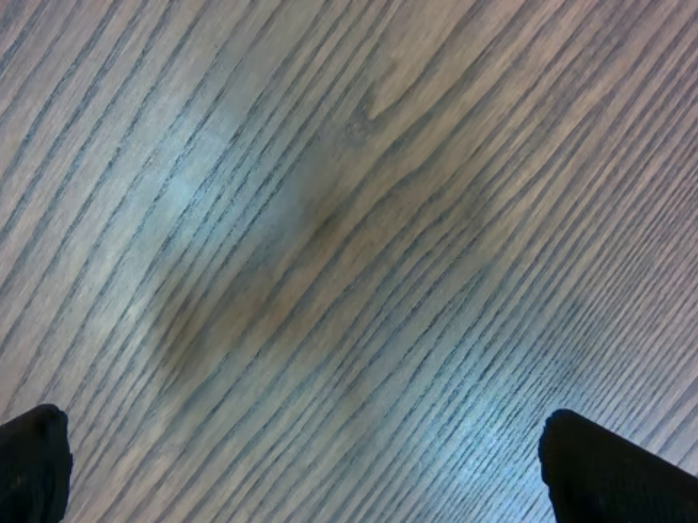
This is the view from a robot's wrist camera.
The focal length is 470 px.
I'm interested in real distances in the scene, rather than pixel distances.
For the log: distance between the point at (127, 442) and the point at (490, 211)?
Answer:
6.2 in
depth of the point at (522, 93)
Answer:
6.6 in
Distance of the point at (127, 442) from camera < 9 in?
Answer:
yes
I want to know how far the point at (231, 38) is from the camera.
Answer:
6.1 in
